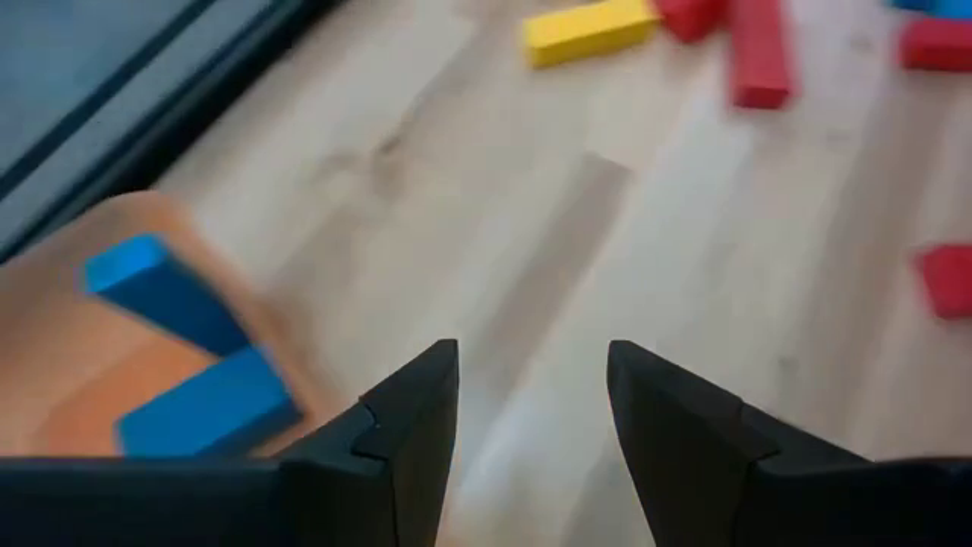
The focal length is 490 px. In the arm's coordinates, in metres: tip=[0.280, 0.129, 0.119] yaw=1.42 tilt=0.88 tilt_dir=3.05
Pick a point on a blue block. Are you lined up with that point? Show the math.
Blue block: pixel (137, 274)
Spot straight below the gripper: (536, 457)
Offset right in the picture ≈ -0.129 m
Offset up in the picture ≈ 0.044 m
Picture right, in the arm's axes = (cos(yaw), sin(yaw)) = (cos(1.42), sin(1.42)) = (0.150, 0.989)
Picture up, in the arm's axes = (-sin(yaw), cos(yaw)) = (-0.989, 0.150)
Move = offset right · picture right + offset up · picture up = -0.129 · (0.150, 0.989) + 0.044 · (-0.989, 0.150) = (-0.063, -0.121) m
New position = tip + move = (0.280, 0.129) + (-0.063, -0.121) = (0.217, 0.008) m
Length of the move = √((-0.063)² + (-0.121)²) = 0.136 m
Lined up (within 0.02 m)? 0.136 ≥ 0.02, so no
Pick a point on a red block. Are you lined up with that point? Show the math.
Red block: pixel (761, 73)
Spot straight below the gripper: (536, 457)
Offset right in the picture ≈ 0.129 m
Offset up in the picture ≈ 0.189 m
Picture right, in the arm's axes = (cos(yaw), sin(yaw)) = (cos(1.42), sin(1.42)) = (0.150, 0.989)
Picture up, in the arm's axes = (-sin(yaw), cos(yaw)) = (-0.989, 0.150)
Move = offset right · picture right + offset up · picture up = 0.129 · (0.150, 0.989) + 0.189 · (-0.989, 0.150) = (-0.168, 0.156) m
New position = tip + move = (0.280, 0.129) + (-0.168, 0.156) = (0.112, 0.285) m
Length of the move = √((-0.168)² + 0.156²) = 0.229 m
Lined up (within 0.02 m)? 0.229 ≥ 0.02, so no
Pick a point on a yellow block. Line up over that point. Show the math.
Yellow block: pixel (596, 29)
Spot straight below the gripper: (536, 457)
Offset right in the picture ≈ 0.045 m
Offset up in the picture ≈ 0.226 m
Picture right, in the arm's axes = (cos(yaw), sin(yaw)) = (cos(1.42), sin(1.42)) = (0.150, 0.989)
Picture up, in the arm's axes = (-sin(yaw), cos(yaw)) = (-0.989, 0.150)
Move = offset right · picture right + offset up · picture up = 0.045 · (0.150, 0.989) + 0.226 · (-0.989, 0.150) = (-0.217, 0.078) m
New position = tip + move = (0.280, 0.129) + (-0.217, 0.078) = (0.063, 0.207) m
Length of the move = √((-0.217)² + 0.078²) = 0.231 m
Already lined up (within 0.02 m)? 0.231 ≥ 0.02, so no
